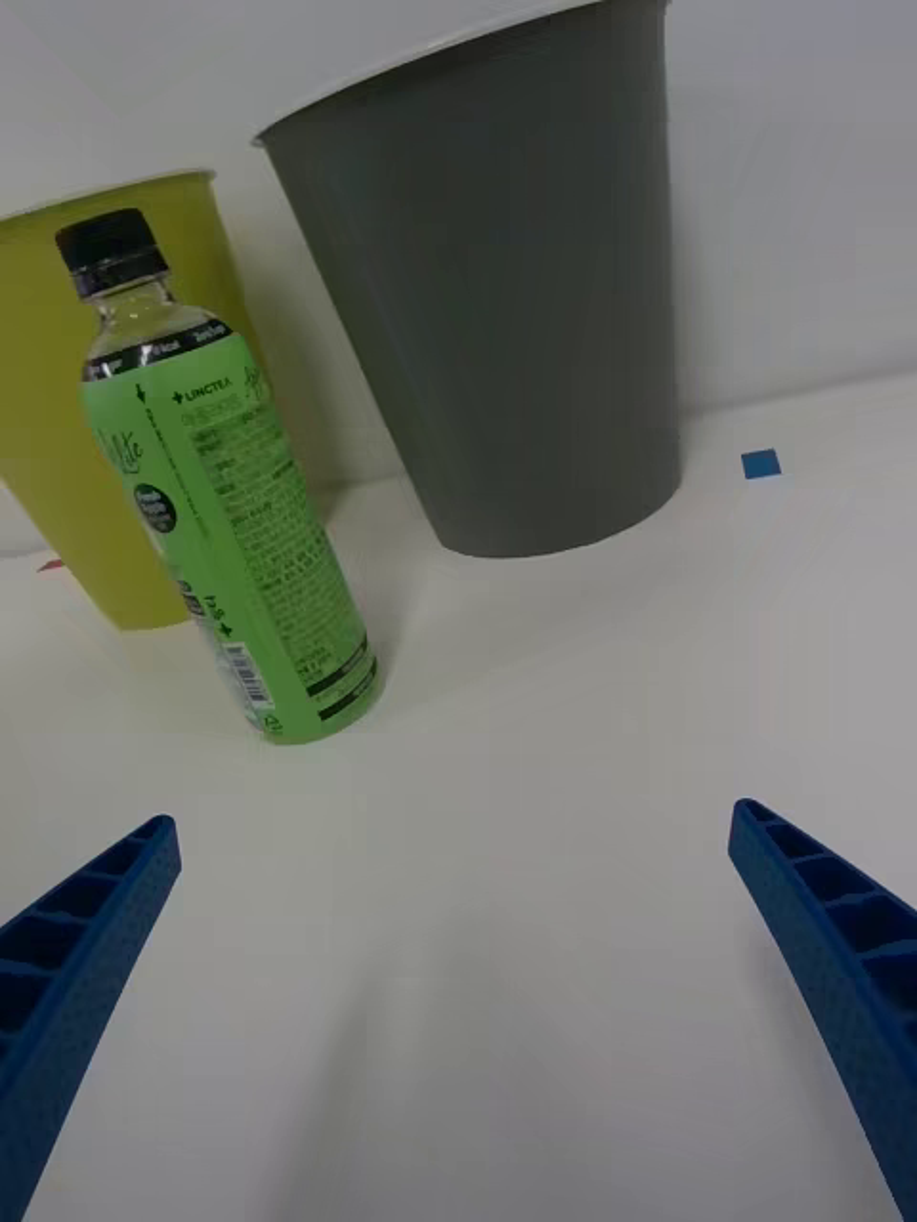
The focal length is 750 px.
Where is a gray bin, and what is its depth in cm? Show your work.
Location: (516, 306)
Edges: (445, 36), (656, 511)
Apparent span = √((656 - 445)² + (511 - 36)²) = 520 px
Physical span ≈ 23.8 cm
Distance = focal length × physical span / apparent span = 750 × 23.8 / 520 = 34.3 cm
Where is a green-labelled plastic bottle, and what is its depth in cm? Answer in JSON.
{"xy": [228, 497], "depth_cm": 26.5}
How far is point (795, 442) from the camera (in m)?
0.441
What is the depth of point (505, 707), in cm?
30.5
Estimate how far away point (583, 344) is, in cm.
35.2
